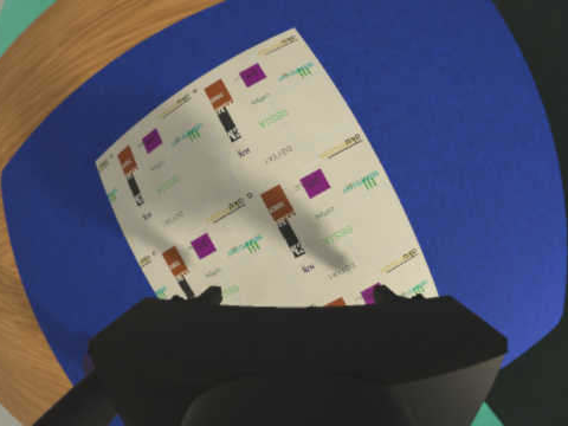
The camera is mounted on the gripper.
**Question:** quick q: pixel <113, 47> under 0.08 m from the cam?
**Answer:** No

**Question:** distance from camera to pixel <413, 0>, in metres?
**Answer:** Maybe 0.153 m.

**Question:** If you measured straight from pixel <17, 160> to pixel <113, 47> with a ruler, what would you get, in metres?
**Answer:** roughly 0.209 m

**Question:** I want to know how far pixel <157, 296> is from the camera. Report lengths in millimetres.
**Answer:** It's about 193 mm away.

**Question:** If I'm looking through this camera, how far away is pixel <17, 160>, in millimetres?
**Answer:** That's 201 mm.

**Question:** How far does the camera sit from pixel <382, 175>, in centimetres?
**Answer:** The depth is 17.1 cm.

